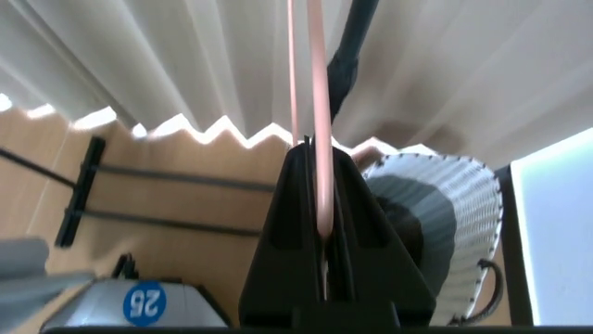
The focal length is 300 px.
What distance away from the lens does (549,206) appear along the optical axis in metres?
0.857

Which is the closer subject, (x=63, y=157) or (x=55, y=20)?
(x=55, y=20)

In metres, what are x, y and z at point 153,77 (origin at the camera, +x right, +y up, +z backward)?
(-0.389, 0.247, -0.808)

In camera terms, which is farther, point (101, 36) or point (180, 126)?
point (180, 126)

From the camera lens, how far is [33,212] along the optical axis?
932 millimetres

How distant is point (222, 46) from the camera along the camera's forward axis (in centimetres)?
70.4

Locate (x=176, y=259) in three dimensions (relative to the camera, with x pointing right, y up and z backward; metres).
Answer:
(-0.376, -0.283, -0.936)

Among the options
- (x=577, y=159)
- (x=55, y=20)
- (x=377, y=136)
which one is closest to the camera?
(x=55, y=20)

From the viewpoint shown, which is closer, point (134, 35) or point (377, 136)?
point (134, 35)

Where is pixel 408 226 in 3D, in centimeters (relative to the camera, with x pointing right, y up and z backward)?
(33.9, -17.7, -91.7)

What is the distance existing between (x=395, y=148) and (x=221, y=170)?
0.622 m

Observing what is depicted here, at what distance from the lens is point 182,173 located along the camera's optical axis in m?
1.003

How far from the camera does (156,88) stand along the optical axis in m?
0.858

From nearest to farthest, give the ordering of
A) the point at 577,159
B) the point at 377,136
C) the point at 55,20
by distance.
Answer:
the point at 55,20
the point at 577,159
the point at 377,136

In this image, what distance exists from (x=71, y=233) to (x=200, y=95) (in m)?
0.590

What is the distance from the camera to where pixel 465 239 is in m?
0.689

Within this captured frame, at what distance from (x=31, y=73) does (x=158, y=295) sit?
658mm

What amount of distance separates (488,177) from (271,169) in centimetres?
63.3

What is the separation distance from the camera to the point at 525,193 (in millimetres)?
935

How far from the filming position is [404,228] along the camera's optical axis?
0.923 meters

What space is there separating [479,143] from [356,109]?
0.445m

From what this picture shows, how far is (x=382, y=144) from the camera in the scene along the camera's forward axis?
1.058 metres

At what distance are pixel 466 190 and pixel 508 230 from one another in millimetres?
450
